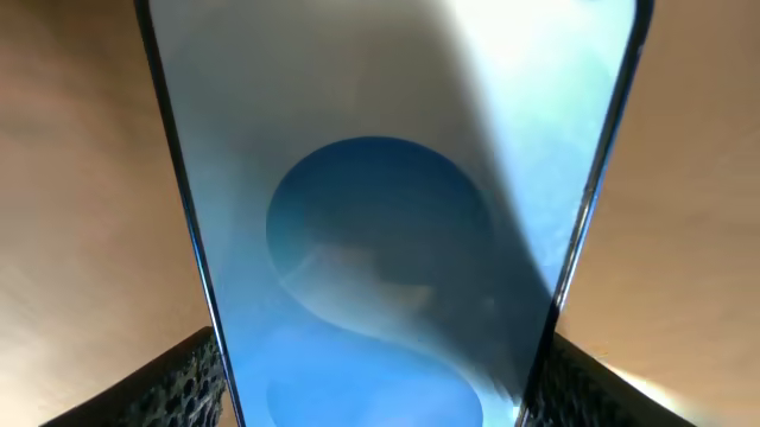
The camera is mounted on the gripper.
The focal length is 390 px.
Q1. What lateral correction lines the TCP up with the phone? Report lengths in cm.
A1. right 0.3 centimeters

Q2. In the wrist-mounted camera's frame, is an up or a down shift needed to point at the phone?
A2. up

